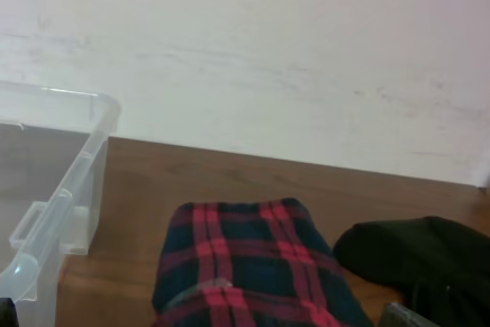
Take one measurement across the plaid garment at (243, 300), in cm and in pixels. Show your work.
True size ~ 15.7 cm
Opposite edges: (153, 300), (355, 300)
Size in pixels = 355 - 153 = 202 px
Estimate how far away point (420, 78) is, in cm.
57.5
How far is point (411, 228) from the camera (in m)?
0.399
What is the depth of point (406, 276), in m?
0.355
